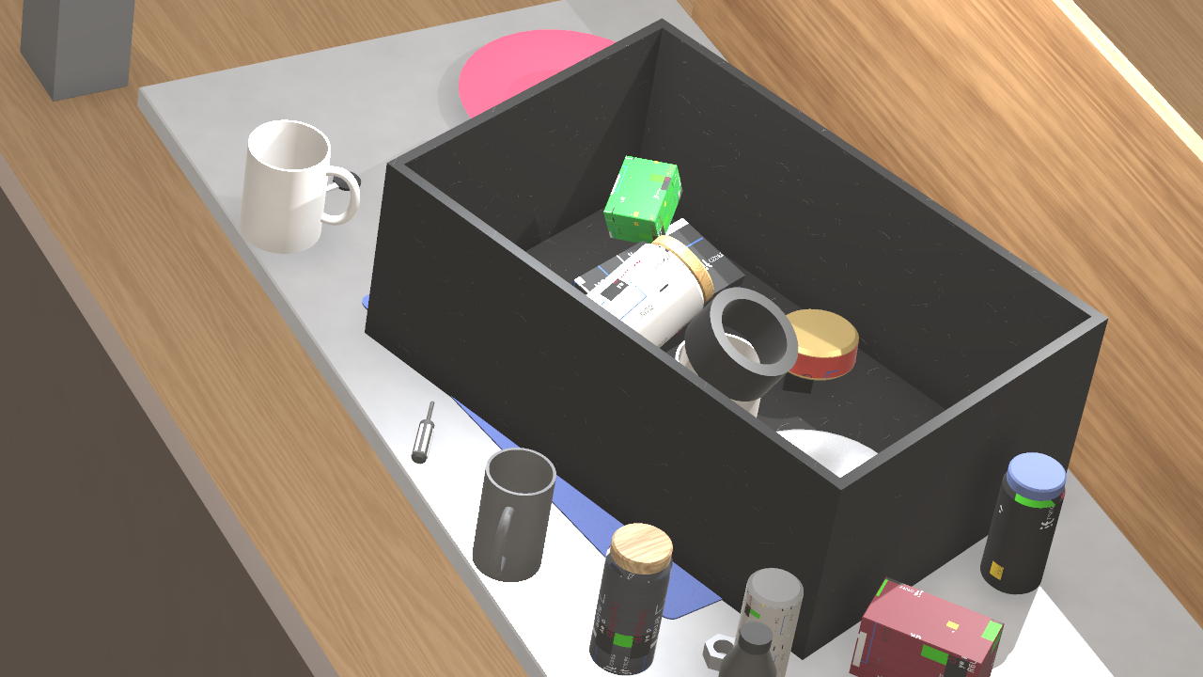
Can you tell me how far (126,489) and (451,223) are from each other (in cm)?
46.6

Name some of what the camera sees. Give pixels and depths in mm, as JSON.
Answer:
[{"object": "can", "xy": [823, 344], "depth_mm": 4526}]

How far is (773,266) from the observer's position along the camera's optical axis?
15.350 ft

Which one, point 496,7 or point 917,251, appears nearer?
point 917,251

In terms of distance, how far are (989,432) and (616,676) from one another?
43.3 centimetres

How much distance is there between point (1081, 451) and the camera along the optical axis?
15.187ft

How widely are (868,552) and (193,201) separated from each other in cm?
186.9

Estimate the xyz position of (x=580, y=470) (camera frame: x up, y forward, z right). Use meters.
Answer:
(-0.129, 4.399, -0.021)

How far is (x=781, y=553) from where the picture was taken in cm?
423.5

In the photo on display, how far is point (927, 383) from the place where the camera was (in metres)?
4.586

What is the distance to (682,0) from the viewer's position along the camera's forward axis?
640.0cm

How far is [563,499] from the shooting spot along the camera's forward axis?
4.402 metres

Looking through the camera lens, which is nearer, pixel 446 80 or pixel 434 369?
pixel 434 369

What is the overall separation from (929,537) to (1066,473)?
0.233 m

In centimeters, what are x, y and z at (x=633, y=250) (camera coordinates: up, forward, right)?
(9.0, 459.0, 3.3)

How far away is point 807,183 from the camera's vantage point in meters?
4.589

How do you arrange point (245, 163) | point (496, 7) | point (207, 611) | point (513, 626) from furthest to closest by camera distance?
1. point (496, 7)
2. point (245, 163)
3. point (513, 626)
4. point (207, 611)

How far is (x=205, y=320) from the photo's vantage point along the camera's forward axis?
5.731m
